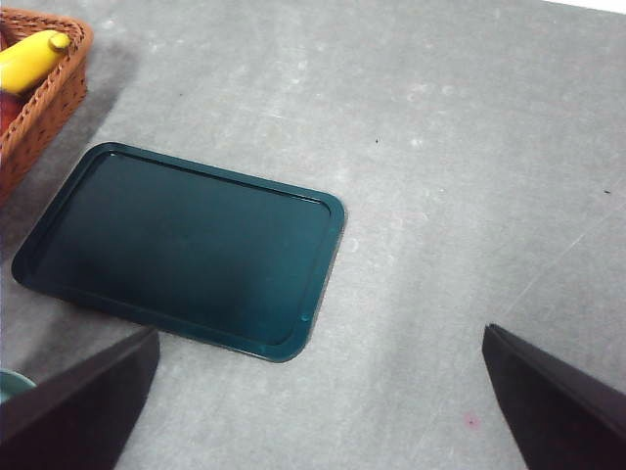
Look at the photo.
Okay, the tray at (186, 245) versus pixel (110, 43): which one's closer to the camera?
the tray at (186, 245)

Okay, pixel (95, 70) versus pixel (570, 286): which one's closer to the camera?
pixel (570, 286)

Okay, pixel (149, 282) versus pixel (322, 47): which one's closer to the camera?
pixel (149, 282)

Distance between the tray at (186, 245) and pixel (570, 286) please
33.9 cm

Find out if pixel (115, 201) is farther than 93 cm from the camera
(yes/no)
no

I'd like the distance from the camera to pixel (157, 184).
43.4 cm

What's the as-the-crow-flies distance from pixel (322, 47) to pixel (110, 43)?
26.0 cm

Measure how far pixel (149, 282) and pixel (157, 184) are from each other.
10.5 cm

